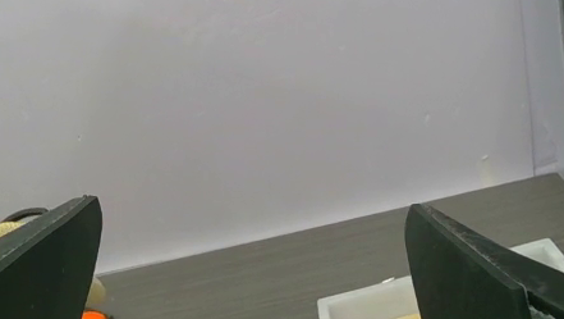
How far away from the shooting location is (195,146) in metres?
0.833

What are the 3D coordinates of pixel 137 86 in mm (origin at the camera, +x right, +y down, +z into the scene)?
(-212, -106, 797)

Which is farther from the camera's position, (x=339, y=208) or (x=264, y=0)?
(x=339, y=208)

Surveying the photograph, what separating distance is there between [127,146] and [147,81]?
0.375 feet

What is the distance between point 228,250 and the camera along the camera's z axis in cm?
87.2

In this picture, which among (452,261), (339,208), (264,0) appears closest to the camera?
(452,261)

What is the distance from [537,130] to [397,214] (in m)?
0.226

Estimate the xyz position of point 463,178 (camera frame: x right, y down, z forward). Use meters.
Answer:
(0.265, 0.028, 0.822)

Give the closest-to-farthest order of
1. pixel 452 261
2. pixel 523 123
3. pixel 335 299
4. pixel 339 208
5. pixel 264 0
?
1. pixel 452 261
2. pixel 335 299
3. pixel 264 0
4. pixel 523 123
5. pixel 339 208

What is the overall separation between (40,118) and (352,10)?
0.494 m

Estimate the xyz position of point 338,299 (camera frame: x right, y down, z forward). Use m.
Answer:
(0.058, 0.145, 0.583)

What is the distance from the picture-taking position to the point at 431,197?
0.839 metres

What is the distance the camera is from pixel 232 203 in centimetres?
87.1

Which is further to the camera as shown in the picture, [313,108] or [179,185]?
[179,185]

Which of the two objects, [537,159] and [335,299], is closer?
[335,299]

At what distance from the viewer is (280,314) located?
0.706 meters

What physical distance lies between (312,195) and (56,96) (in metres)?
0.414

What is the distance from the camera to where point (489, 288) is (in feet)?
0.321

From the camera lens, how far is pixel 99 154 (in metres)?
0.852

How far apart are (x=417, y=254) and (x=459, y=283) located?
2.9 centimetres

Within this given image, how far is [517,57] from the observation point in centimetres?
73.9

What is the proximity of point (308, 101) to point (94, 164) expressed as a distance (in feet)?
1.161

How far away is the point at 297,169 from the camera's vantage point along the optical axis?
0.837 metres
